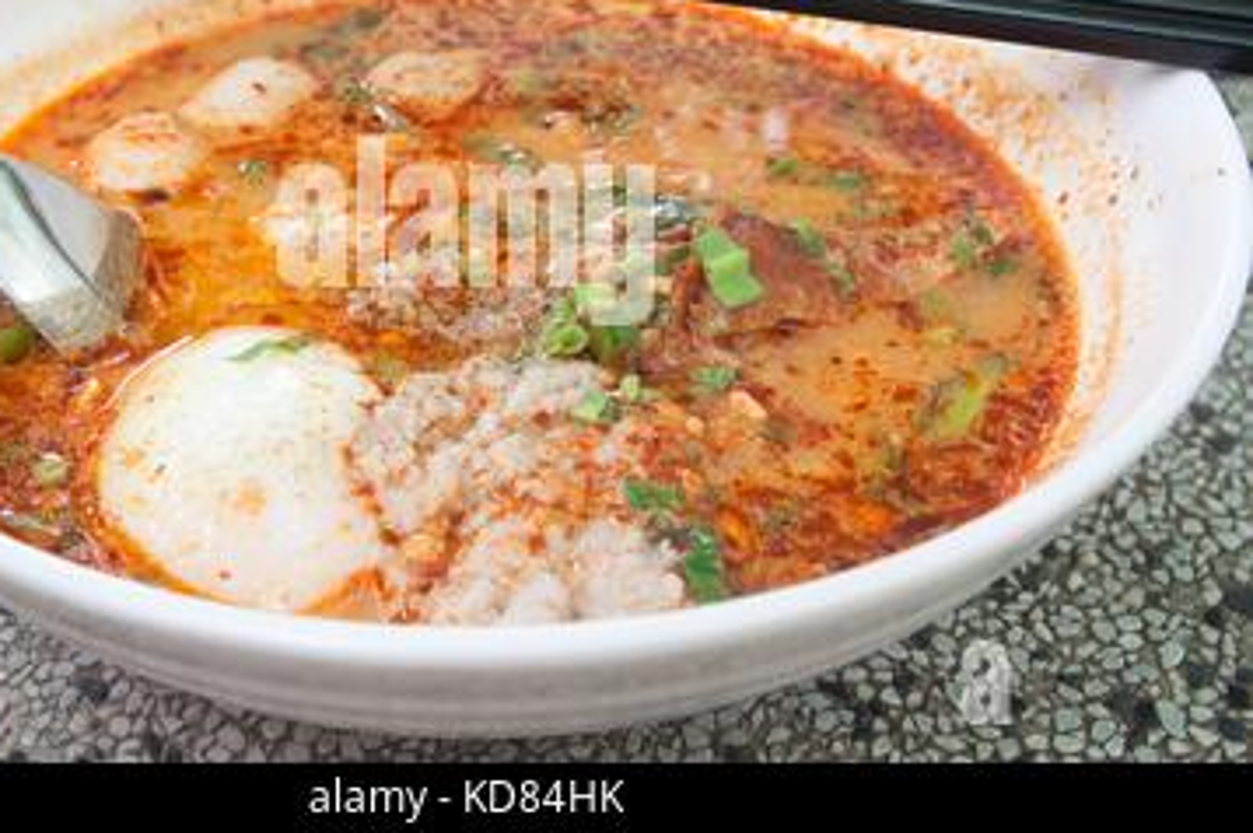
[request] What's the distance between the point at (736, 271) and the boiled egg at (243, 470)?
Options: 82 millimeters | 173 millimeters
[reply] 82 millimeters
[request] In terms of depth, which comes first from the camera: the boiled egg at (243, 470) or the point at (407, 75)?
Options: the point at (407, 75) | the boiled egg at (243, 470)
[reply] the boiled egg at (243, 470)
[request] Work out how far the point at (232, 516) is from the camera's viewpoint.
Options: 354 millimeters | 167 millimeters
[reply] 354 millimeters
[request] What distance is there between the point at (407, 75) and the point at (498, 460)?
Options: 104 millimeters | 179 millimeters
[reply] 104 millimeters
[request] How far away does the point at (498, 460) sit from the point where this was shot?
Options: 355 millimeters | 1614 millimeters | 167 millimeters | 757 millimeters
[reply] 355 millimeters
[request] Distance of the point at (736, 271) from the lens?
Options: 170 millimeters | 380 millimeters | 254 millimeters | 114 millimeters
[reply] 380 millimeters
